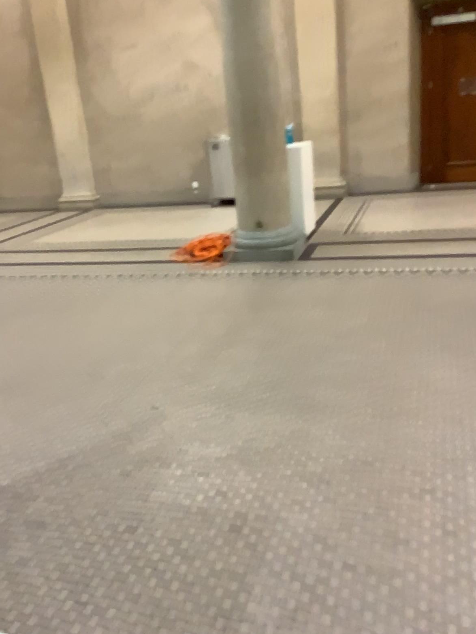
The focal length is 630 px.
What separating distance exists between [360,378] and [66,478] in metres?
1.63

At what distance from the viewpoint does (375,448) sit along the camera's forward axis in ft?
9.21

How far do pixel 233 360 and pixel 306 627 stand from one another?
6.87 ft

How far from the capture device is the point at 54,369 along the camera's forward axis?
3.96 metres

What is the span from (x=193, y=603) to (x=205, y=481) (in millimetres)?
670

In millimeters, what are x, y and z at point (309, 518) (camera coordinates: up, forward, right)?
(-750, 2394, 264)

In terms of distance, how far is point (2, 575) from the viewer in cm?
221

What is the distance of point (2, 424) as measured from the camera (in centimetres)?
333

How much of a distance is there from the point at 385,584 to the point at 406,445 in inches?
33.6

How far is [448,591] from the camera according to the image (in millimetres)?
2009

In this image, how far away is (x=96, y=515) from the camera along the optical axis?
251 centimetres

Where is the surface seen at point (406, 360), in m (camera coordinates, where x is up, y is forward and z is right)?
(-0.25, 3.65, 0.96)

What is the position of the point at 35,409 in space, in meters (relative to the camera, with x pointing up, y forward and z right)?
(-0.51, 3.46, -1.11)

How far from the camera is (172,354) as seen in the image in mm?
4059

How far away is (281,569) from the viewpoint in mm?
2151

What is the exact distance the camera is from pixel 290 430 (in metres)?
3.03

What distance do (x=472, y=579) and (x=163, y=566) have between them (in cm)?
101
